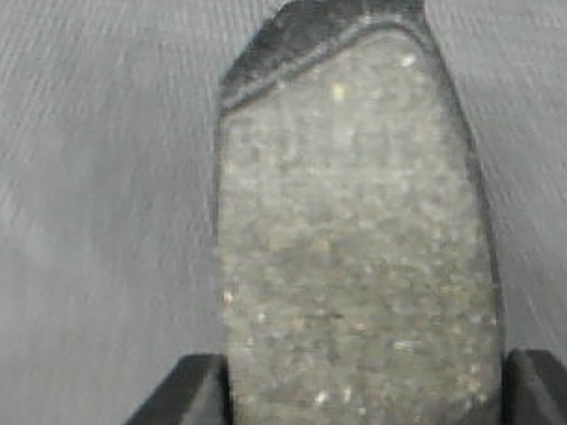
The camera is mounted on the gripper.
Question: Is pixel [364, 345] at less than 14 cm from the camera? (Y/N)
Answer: Y

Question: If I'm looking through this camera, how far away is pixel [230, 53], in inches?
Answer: 6.4 in

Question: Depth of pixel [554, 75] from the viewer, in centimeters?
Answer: 15.4 cm

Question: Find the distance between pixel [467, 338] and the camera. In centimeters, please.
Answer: 11.1 cm

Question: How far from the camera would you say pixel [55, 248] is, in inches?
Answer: 6.8 in

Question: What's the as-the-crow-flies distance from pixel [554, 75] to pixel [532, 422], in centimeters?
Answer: 7.4 cm

